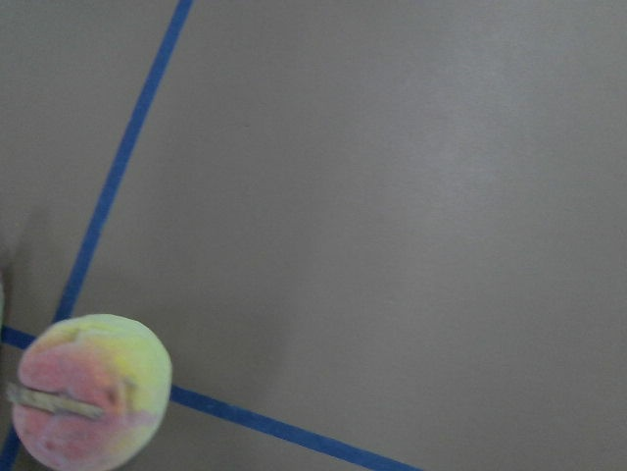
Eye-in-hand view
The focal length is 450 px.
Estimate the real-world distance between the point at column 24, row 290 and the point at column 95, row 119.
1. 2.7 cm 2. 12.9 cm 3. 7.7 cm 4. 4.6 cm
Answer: 2
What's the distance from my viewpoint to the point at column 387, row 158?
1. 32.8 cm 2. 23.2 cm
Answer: 1
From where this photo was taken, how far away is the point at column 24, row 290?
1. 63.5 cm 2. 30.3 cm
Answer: 2
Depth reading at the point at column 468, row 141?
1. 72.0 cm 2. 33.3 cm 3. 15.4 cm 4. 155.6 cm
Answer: 2
